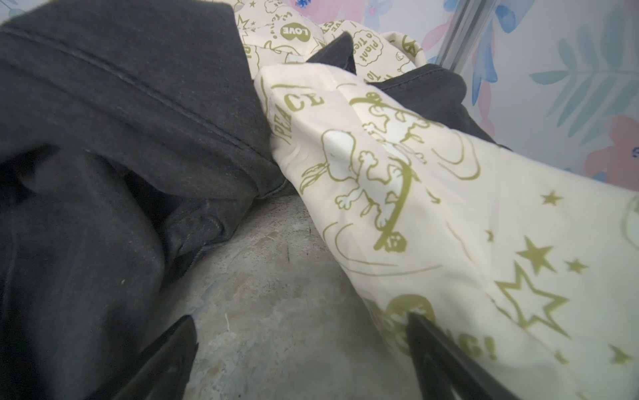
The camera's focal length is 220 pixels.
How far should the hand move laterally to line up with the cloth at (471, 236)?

For the cloth at (471, 236): 2.6 inches right.

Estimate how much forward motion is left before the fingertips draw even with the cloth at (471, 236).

Approx. 0.3 inches.

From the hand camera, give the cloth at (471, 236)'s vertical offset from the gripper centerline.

Shift 1.5 inches up to line up.

